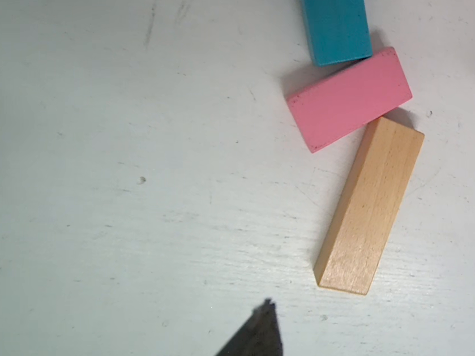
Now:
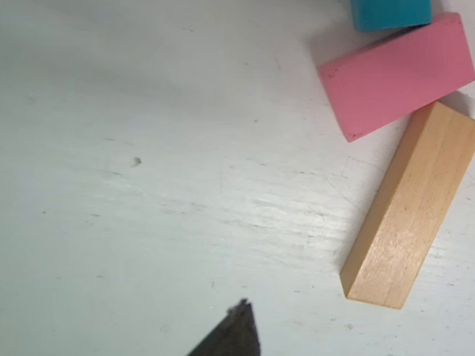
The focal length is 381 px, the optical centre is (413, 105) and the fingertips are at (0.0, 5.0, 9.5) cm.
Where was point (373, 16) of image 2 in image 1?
[325, 53]
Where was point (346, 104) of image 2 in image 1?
[308, 123]
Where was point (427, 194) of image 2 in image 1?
[380, 193]
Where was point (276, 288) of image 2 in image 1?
[259, 284]
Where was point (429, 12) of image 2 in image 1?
[370, 47]
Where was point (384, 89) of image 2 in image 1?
[338, 110]
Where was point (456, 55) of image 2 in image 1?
[394, 79]
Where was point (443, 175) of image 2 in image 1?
[392, 176]
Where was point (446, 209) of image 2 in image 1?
[398, 205]
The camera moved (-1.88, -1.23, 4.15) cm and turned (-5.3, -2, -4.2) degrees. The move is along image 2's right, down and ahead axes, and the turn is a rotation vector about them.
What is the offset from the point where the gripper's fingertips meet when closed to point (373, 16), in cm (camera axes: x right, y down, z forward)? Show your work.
Match in image 1: (325, 53)
Lens distortion: small
Without the rotation = (325, 53) rotated by (5.3, 2, 4.2) degrees = (343, 11)
Parallax in x = 343 - 373 = -30 px
Pixels from centre = 343 - 413 = -70 px
Depth = (focal length * move right - pixels from centre * move ahead) / parallax = (381 * (-1.88) - (-70) * 4.15) / (-30) = (-716.28 - (-290.5)) / (-30) = -425.78 / (-30) = 14.2 cm
Right of the camera ≈ -1.5 cm
Down from the camera ≈ -3.1 cm
Offset = (right, down, depth) - fingertips = (-1.5, -3.1, 14.2) - (0.0, 5.0, 9.5) = (-1.5, -8.1, 4.7) cm
Is that point where the fingertips would close? no
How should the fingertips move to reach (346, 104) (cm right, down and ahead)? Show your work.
Match in image 1: (308, 123)
Lens distortion: small
Without the rotation = (308, 123) rotated by (5.3, 2, 4.2) degrees = (322, 81)
Parallax in x = 322 - 346 = -24 px
Pixels from centre = 322 - 413 = -91 px
Depth = (focal length * move right - pixels from centre * move ahead) / parallax = (381 * (-1.88) - (-91) * 4.15) / (-24) = (-716.28 - (-377.65)) / (-24) = -338.63 / (-24) = 14.1 cm
Right of the camera = (x - centre x) * depth / focal length = (346 - 413) * 14.1 / 381 = -2.5 cm
Down from the camera = (y - centre y) * depth / focal length = (104 - 105) * 14.1 / 381 = 0.0 cm
Offset = (right, down, depth) - fingertips = (-2.5, 0.0, 14.1) - (0.0, 5.0, 9.5) = (-2.5, -5.0, 4.6) cm
Is that point where the fingertips would close? no
